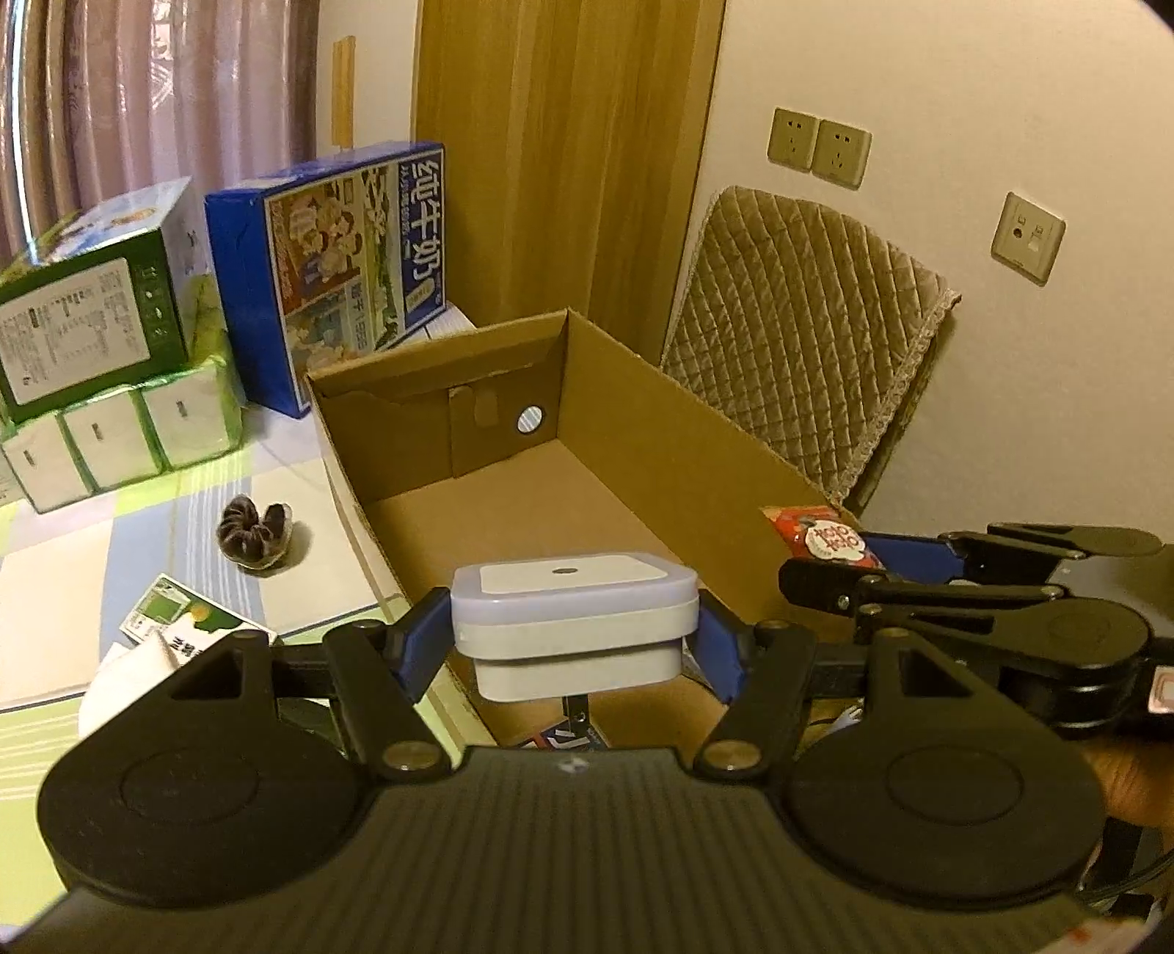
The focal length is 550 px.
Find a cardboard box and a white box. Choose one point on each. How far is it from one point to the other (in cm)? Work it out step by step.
Cardboard box: pixel (328, 253), depth ≈ 45.5 cm
White box: pixel (601, 621), depth ≈ 12.3 cm
Gap across the image ≈ 33.6 cm
Depth gap = 45.5 − 12.3 = 33.2 cm
Distance = √(gap across the image² + depth gap²) = √(33.6² + 33.2²) = 47.2 cm
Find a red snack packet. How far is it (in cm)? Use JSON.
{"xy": [813, 531], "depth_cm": 22.0}
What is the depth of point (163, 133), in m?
0.83
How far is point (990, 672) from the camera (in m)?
0.10
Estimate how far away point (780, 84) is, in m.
0.65
